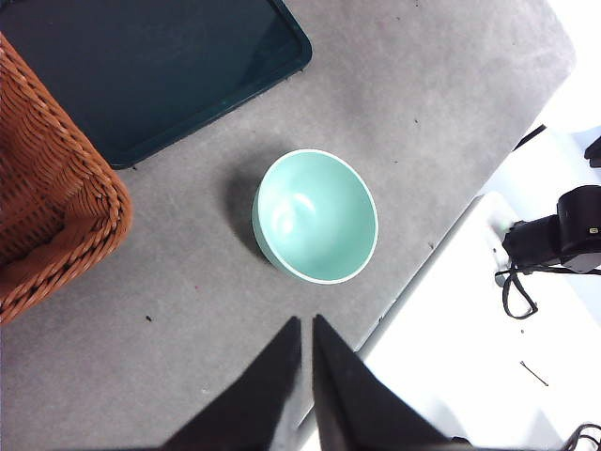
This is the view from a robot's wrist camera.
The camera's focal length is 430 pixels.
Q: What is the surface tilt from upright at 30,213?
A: 87 degrees
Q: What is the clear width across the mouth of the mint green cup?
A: 115 millimetres
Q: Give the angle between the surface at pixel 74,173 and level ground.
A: 65 degrees
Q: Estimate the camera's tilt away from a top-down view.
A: 32 degrees
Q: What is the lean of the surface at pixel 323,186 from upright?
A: 32 degrees
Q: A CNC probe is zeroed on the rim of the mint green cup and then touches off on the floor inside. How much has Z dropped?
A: 51 millimetres
